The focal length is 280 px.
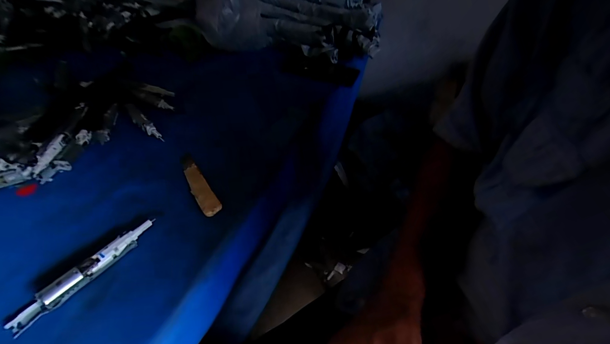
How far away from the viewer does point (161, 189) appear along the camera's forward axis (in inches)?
13.84

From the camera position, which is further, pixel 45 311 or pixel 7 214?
pixel 7 214

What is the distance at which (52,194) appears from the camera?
0.34m

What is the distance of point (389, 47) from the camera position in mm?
857

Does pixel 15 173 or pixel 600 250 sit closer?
pixel 600 250

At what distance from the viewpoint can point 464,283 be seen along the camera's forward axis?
28.8 cm

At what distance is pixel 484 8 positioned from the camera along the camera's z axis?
0.88 m

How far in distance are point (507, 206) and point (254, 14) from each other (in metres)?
0.55

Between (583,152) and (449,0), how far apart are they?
83.8cm

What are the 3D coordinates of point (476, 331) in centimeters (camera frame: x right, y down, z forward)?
(16.2, 15.1, 26.1)

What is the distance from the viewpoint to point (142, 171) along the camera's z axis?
37.2 centimetres

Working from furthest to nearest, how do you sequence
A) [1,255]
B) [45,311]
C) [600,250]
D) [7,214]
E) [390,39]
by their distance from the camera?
[390,39]
[7,214]
[1,255]
[45,311]
[600,250]

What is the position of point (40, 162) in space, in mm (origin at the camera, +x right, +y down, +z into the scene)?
(-334, -12, 348)

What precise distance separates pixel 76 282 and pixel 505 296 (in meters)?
0.39

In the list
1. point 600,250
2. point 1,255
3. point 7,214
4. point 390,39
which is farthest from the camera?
point 390,39

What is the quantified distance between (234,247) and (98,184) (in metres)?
0.20

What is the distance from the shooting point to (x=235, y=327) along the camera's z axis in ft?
1.75

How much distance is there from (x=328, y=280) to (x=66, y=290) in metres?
0.77

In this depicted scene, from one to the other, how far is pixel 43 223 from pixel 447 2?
1042 millimetres

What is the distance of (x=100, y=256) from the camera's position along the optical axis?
271 mm

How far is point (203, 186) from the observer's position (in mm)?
355

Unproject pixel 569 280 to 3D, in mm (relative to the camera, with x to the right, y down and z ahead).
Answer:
(181, 74, 189)

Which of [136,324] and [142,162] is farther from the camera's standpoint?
[142,162]
